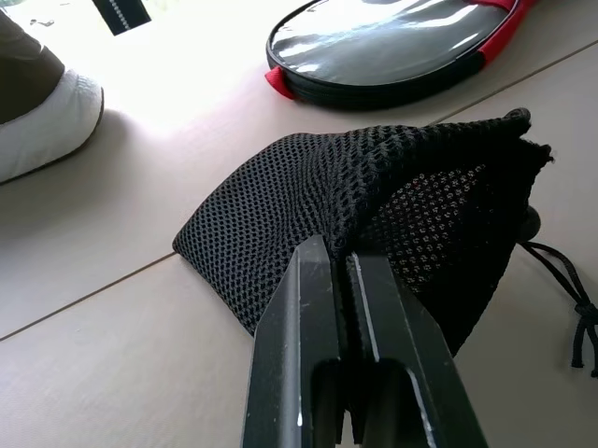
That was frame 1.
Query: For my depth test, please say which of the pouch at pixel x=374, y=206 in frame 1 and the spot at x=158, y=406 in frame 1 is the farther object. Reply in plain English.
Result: The spot at x=158, y=406 in frame 1, I'd say.
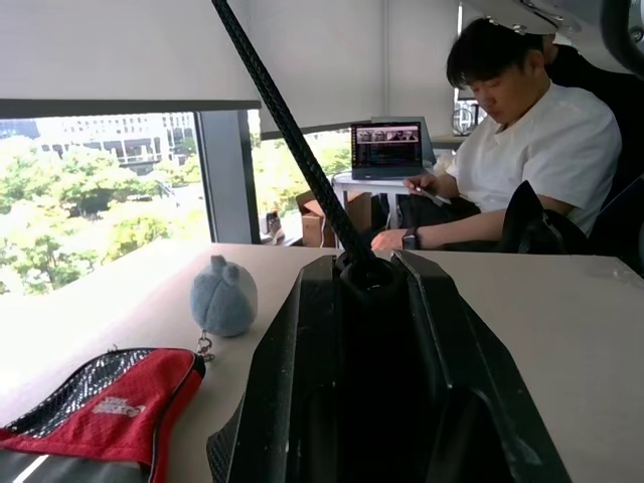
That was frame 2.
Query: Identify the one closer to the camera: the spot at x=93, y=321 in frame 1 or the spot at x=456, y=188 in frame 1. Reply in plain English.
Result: Looks like the spot at x=456, y=188 in frame 1.
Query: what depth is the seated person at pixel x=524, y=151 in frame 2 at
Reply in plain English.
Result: 88.4 cm.
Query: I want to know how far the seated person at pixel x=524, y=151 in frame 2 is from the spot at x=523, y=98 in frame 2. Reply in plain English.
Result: That's roughly 11.8 cm.
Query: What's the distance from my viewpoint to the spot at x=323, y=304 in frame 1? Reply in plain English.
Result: Approximately 6.3 cm.
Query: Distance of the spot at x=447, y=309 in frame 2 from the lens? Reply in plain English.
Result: Depth: 6.8 cm.
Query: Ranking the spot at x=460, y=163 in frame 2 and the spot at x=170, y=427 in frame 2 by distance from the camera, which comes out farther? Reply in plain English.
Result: Looks like the spot at x=460, y=163 in frame 2.
